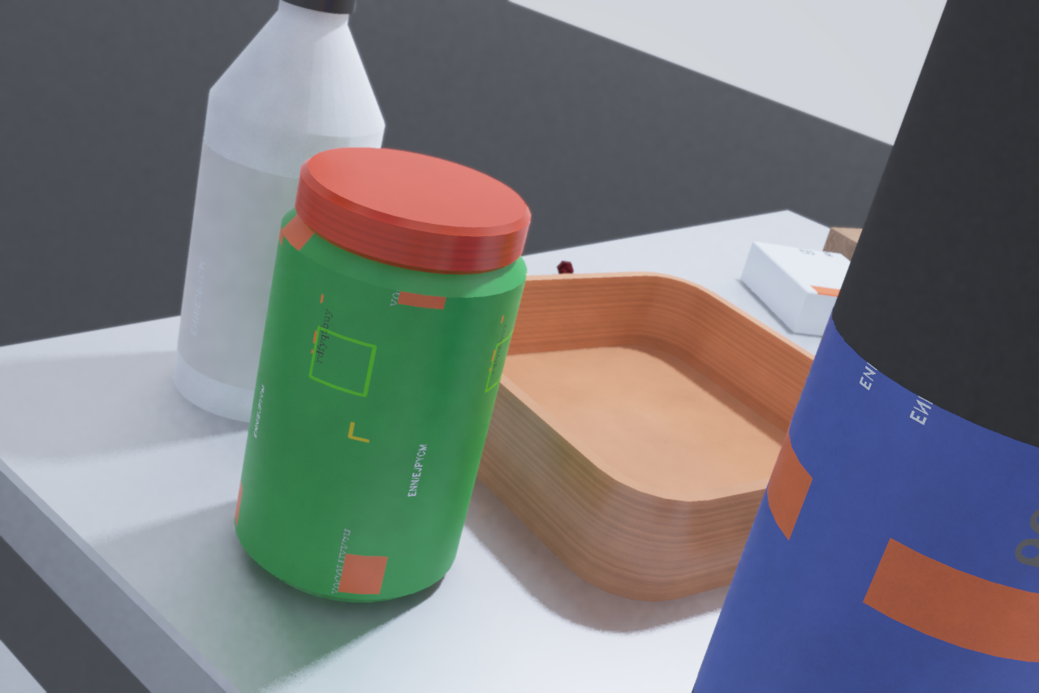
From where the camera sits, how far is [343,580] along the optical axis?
0.382 m

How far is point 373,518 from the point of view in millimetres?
374

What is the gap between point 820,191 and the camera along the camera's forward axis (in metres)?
4.107

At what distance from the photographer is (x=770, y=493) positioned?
0.299 m

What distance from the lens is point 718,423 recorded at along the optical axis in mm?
577

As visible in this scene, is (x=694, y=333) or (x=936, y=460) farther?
(x=694, y=333)

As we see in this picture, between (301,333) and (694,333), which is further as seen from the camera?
(694,333)

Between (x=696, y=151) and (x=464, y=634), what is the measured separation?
3.962 metres

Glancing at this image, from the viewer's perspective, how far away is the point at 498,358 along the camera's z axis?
0.376 metres

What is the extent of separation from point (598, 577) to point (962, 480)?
204mm

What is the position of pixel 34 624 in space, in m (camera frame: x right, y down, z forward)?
(-0.541, 0.310, 1.329)

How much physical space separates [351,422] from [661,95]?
4829mm

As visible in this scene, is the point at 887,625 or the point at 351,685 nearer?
the point at 887,625

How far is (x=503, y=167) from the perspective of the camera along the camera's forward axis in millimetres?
3453

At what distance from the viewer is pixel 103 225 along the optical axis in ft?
7.838

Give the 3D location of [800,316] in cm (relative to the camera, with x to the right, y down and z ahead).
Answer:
(17.0, -1.8, 72.2)

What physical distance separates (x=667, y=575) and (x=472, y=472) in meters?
0.088
